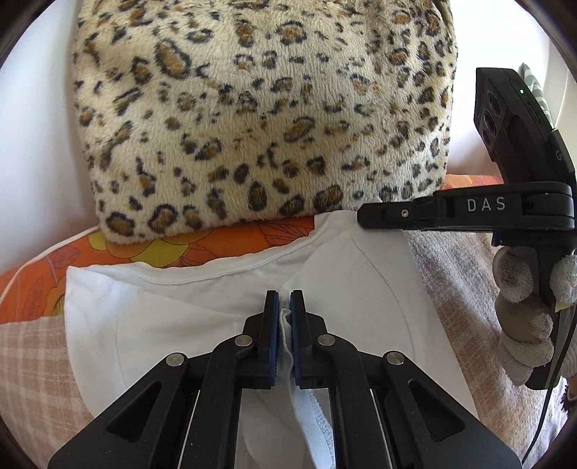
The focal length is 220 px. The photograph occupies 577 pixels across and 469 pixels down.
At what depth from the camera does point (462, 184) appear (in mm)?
272

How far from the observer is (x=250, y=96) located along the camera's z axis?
12.2 cm

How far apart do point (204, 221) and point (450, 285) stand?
195mm

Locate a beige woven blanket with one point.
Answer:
(32, 361)

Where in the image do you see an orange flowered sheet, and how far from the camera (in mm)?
(180, 245), 153 mm

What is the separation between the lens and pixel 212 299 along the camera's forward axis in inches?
4.72

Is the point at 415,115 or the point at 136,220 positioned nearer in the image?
the point at 136,220

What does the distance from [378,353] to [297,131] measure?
0.489ft

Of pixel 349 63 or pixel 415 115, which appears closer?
pixel 349 63

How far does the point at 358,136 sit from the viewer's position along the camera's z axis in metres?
0.156

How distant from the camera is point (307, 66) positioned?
0.121m

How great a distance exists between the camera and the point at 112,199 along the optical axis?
0.406 ft

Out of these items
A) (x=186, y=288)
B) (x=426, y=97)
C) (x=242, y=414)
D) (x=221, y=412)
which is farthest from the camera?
(x=426, y=97)

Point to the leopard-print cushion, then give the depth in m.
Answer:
[260, 119], 0.131 m

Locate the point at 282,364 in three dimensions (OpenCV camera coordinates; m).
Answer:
(-0.001, 0.060, 0.096)

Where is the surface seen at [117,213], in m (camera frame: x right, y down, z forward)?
(-0.122, -0.019, 0.129)

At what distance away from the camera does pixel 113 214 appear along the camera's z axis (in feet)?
0.421

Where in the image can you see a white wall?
[32, 144]

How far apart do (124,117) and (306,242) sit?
6.03 inches

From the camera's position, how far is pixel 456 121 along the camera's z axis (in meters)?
0.309

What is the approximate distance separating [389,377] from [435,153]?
0.743 feet
